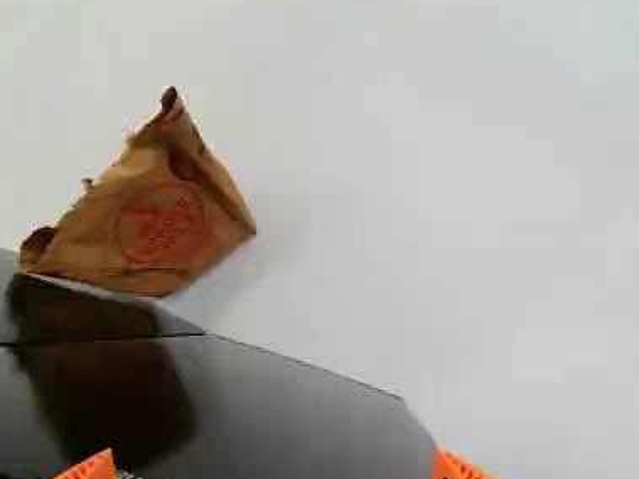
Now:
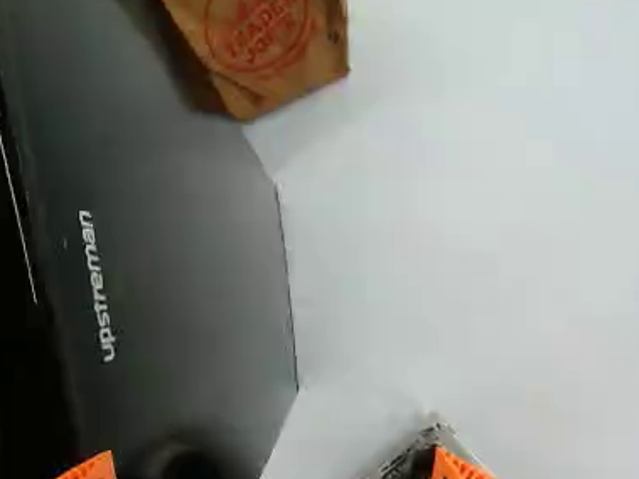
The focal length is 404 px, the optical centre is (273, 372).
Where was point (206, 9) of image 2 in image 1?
[115, 236]
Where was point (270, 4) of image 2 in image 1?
[169, 213]
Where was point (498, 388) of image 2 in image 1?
hidden
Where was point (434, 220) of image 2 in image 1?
[364, 335]
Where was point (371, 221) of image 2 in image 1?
[309, 348]
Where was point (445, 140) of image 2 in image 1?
[355, 266]
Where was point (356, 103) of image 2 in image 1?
[269, 253]
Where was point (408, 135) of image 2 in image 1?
[322, 269]
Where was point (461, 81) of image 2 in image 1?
[354, 215]
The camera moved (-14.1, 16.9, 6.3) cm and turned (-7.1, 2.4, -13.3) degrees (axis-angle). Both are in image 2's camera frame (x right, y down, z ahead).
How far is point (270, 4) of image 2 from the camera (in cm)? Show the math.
Same point in image 1: (169, 213)
Lens distortion: too large to triangulate
Estimated depth ≈ 65.2 cm
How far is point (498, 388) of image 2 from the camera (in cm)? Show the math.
Same point in image 1: hidden, so can't triangulate
Estimated depth ≈ 87.8 cm
